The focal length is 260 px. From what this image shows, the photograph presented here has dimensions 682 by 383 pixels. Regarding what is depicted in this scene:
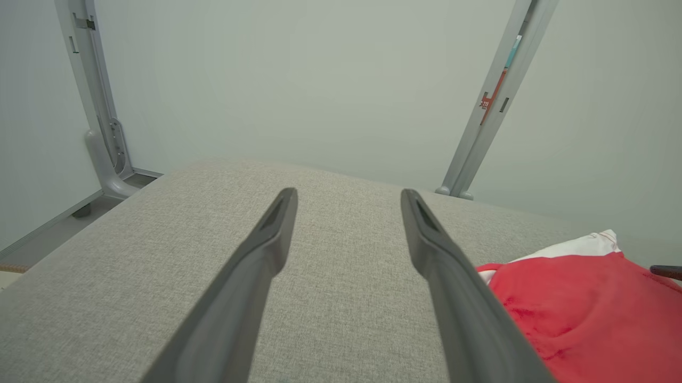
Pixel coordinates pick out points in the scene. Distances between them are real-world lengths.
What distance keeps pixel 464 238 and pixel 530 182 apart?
51.2 centimetres

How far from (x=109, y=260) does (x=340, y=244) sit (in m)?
0.213

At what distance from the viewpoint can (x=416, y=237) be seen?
0.273ft

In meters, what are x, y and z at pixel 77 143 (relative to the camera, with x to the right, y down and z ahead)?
(-0.655, -0.097, 0.616)

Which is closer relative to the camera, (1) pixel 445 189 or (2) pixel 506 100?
(2) pixel 506 100

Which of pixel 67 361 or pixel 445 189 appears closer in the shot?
pixel 67 361

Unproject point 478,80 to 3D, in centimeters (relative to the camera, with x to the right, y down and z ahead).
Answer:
(31.2, -23.4, 58.4)

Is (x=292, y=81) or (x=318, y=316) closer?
(x=318, y=316)

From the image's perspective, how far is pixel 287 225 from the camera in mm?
90

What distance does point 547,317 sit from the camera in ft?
0.602

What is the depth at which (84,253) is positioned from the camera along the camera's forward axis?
0.231 metres

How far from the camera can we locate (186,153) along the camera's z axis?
0.789 meters

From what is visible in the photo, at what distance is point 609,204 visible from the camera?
674 mm

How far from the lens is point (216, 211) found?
11.65 inches

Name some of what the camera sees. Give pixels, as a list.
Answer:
- garment (581,314)

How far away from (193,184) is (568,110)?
78.1 centimetres

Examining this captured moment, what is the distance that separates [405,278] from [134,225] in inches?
11.11

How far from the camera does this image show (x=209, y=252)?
0.243 m
